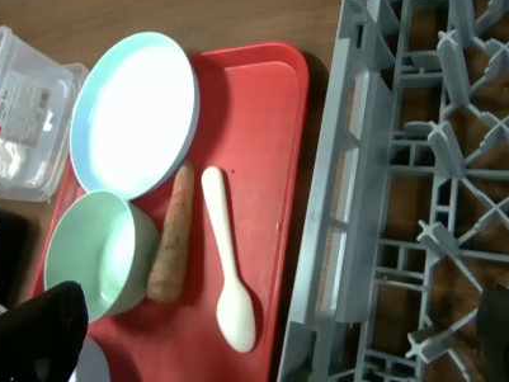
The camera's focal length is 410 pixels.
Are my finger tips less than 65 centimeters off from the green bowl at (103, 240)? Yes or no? Yes.
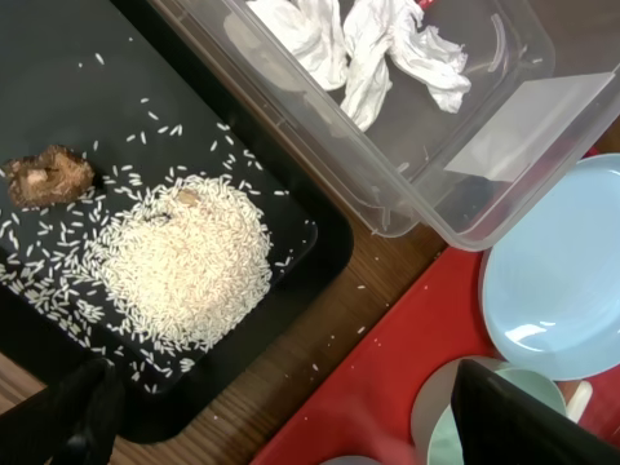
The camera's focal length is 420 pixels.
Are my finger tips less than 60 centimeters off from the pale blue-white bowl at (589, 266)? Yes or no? Yes.
